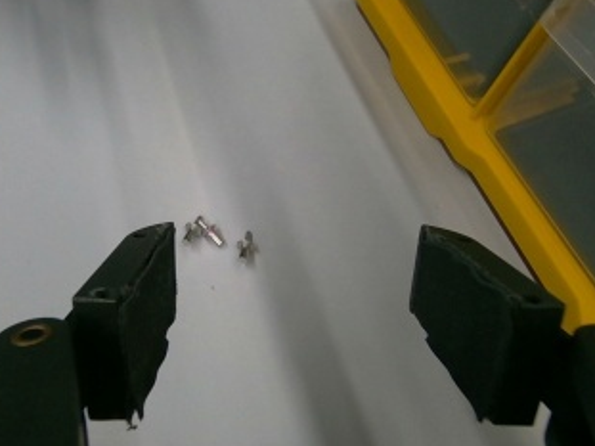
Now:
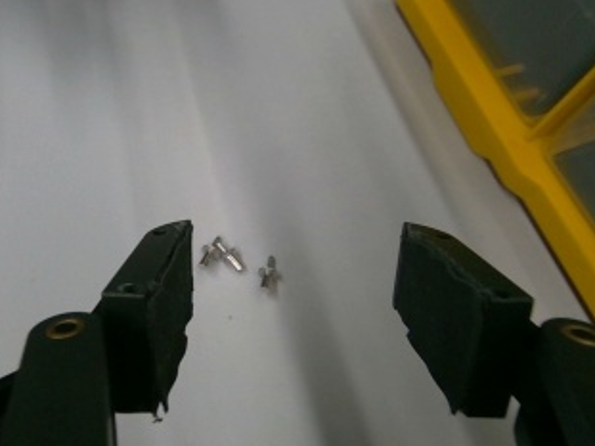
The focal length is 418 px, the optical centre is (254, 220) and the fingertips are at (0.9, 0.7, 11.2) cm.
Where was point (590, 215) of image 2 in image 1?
[528, 182]
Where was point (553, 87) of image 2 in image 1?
[489, 70]
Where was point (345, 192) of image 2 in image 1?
[316, 174]
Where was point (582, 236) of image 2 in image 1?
[522, 201]
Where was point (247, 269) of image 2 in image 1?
[227, 243]
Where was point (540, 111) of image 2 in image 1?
[481, 93]
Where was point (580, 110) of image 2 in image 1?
[511, 89]
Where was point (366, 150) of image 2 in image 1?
[334, 136]
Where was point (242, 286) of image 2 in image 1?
[222, 258]
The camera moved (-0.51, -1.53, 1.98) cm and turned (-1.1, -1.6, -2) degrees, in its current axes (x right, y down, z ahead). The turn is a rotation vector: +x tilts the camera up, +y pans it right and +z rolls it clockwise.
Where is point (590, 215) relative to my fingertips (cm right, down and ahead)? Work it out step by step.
Match in image 1: (528, 182)
Lens distortion: small
Without the rotation = (528, 182) rotated by (1.1, 1.6, 2) degrees = (547, 183)
Shift in x = 547 − 590 = -43 px
Pixels from centre = 547 − 254 = 293 px
Depth = (focal length × move right − pixels from centre × move ahead) / shift = (418 × (-0.51) − 293 × 1.98) / (-43) = (-213.18 − 580.14) / (-43) = -793.32 / (-43) = 18.4 cm
Right of the camera ≈ 15.0 cm
Down from the camera ≈ -0.2 cm
From the fingertips = (right, down, depth) − fingertips = (15.0, -0.2, 18.4) − (0.9, 0.7, 11.2) = (14.1, -0.9, 7.2) cm
Would closing now pinch that exact spot? no
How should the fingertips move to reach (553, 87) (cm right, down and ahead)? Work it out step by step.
Match in image 1: (489, 70)
Lens distortion: small
Without the rotation = (489, 70) rotated by (1.1, 1.6, 2) degrees = (512, 67)
Shift in x = 512 − 553 = -41 px
Pixels from centre = 512 − 254 = 258 px
Depth = (focal length × move right − pixels from centre × move ahead) / shift = (418 × (-0.51) − 258 × 1.98) / (-41) = (-213.18 − 510.84) / (-41) = -724.02 / (-41) = 17.7 cm
Right of the camera ≈ 12.9 cm
Down from the camera ≈ -5.7 cm
From the fingertips = (right, down, depth) − fingertips = (12.9, -5.7, 17.7) − (0.9, 0.7, 11.2) = (12.0, -6.4, 6.5) cm
Would closing now pinch that exact spot? no
